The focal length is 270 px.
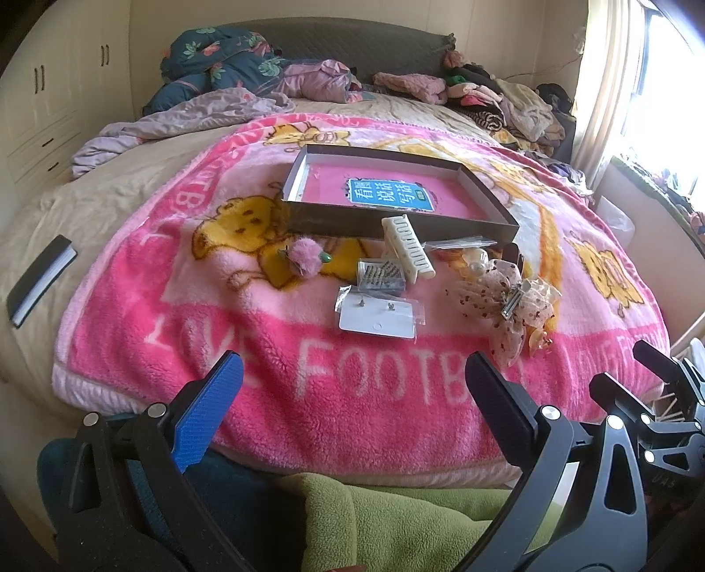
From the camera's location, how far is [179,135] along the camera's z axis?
2.247 feet

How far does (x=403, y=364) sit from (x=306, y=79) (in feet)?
4.60

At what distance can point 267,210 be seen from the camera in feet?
1.07

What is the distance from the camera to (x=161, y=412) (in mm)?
62

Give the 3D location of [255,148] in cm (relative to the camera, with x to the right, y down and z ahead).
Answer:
(-20.5, -28.4, 50.5)

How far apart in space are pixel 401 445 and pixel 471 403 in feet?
0.23

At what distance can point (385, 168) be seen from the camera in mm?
465

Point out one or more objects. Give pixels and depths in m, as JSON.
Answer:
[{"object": "pink blanket", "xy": [198, 352], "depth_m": 0.195}, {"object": "cream hair clip", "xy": [408, 249], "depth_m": 0.261}, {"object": "earring card", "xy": [377, 319], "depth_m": 0.230}, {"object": "open box", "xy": [382, 219], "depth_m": 0.292}]

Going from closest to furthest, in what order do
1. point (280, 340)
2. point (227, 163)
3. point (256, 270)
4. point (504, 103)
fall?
point (280, 340)
point (256, 270)
point (227, 163)
point (504, 103)

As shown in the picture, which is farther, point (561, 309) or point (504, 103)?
point (504, 103)

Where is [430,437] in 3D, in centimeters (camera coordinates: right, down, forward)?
(6.2, 12.5, 18.4)

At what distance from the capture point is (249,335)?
0.685 feet

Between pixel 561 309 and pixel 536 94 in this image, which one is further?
pixel 536 94

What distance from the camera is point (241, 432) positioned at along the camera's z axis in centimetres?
17.1

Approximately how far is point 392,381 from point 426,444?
2.41 inches

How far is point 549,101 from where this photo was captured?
4.373 ft

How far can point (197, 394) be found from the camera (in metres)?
0.07

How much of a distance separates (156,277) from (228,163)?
275mm
